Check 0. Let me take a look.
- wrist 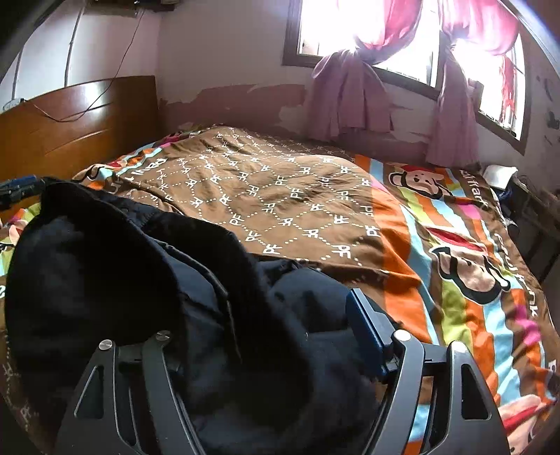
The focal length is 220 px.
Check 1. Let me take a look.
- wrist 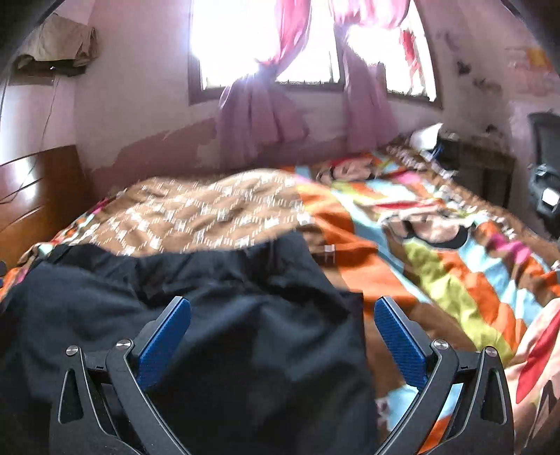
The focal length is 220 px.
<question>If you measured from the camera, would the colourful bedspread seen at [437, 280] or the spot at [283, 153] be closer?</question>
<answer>It's the colourful bedspread seen at [437, 280].</answer>
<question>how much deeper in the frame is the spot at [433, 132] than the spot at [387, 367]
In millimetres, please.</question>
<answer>It's 854 millimetres farther away.</answer>
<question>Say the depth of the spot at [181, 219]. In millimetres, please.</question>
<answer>451 millimetres from the camera.</answer>
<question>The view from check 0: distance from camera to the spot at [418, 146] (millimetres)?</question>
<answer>Around 966 millimetres.</answer>
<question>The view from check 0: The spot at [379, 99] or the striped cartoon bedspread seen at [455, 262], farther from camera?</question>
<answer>That would be the spot at [379, 99].</answer>
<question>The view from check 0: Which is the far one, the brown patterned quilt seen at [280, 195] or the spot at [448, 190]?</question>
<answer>The spot at [448, 190].</answer>
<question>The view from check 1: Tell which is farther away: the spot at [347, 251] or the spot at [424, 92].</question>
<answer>The spot at [424, 92] is further.</answer>
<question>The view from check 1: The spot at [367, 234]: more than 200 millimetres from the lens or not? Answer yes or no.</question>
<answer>yes</answer>
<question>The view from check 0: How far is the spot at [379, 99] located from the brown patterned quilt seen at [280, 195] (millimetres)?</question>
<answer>About 893 millimetres apart.</answer>
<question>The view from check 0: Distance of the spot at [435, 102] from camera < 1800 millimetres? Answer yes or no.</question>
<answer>yes</answer>
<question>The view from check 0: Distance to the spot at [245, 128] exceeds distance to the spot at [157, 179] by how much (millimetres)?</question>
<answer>Roughly 662 millimetres.</answer>
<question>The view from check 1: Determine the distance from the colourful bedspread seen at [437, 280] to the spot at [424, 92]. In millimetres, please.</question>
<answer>About 1622 millimetres apart.</answer>
